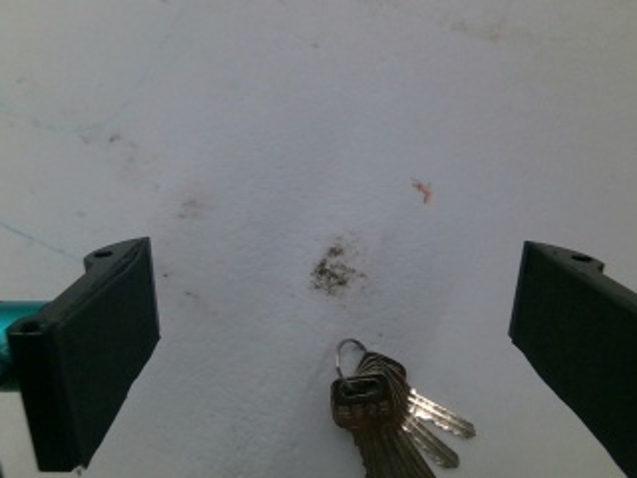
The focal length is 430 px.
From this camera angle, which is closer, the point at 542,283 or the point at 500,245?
the point at 542,283

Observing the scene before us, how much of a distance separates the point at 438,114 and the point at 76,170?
17.9cm

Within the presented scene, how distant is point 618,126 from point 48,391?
245mm

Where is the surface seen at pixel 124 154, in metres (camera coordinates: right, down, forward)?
(-0.096, -0.042, 0.207)

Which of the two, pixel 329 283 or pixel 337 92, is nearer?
pixel 329 283

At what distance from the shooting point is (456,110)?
21.2cm

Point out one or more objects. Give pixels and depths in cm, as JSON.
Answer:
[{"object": "keys", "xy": [387, 411], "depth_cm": 17.1}]

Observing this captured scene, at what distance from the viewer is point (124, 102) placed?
21.4 centimetres

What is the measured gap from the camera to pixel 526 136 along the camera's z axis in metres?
0.209

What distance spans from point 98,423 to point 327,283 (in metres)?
0.126

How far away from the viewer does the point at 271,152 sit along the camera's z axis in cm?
20.7

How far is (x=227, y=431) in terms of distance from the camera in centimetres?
17.5

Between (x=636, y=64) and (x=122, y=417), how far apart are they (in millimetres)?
288

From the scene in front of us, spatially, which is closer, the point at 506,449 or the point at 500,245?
the point at 506,449

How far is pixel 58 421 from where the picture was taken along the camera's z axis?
0.063m

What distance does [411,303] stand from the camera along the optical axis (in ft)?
0.619

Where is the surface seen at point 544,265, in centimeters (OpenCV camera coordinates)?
(4.8, 0.6, 9.4)

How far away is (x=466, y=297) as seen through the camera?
0.189m
